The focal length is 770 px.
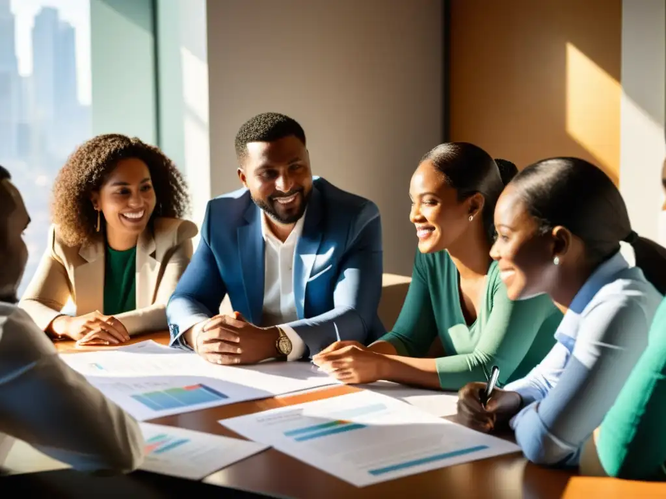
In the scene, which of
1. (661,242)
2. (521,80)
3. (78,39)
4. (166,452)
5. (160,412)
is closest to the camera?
(661,242)

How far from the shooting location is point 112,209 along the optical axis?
235 centimetres

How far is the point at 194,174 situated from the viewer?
3.23 meters

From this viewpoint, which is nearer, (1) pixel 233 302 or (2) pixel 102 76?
(1) pixel 233 302

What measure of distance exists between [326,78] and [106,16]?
993mm

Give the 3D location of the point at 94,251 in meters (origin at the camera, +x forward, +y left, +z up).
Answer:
(2.39, 0.74, -0.01)

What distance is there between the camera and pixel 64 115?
9.92 feet

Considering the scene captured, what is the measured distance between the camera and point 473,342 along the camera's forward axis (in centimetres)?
156

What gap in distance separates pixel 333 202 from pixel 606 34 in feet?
5.62

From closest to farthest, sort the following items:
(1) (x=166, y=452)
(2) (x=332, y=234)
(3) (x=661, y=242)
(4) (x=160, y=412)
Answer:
(3) (x=661, y=242), (1) (x=166, y=452), (4) (x=160, y=412), (2) (x=332, y=234)

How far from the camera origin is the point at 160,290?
2.34 metres

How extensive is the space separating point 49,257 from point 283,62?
147 centimetres

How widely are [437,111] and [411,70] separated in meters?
0.25

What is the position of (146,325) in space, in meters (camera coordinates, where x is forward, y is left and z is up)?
(2.13, 0.52, -0.21)

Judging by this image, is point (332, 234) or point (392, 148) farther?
point (392, 148)

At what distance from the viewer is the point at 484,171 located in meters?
1.46

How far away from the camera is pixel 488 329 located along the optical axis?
145 cm

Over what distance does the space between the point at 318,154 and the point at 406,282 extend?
114 centimetres

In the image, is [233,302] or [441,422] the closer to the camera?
[441,422]

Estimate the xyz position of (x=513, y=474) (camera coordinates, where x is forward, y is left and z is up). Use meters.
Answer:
(1.00, -0.23, -0.29)

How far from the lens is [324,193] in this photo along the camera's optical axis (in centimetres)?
219

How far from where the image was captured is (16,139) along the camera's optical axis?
176 centimetres

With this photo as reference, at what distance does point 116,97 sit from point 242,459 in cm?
262
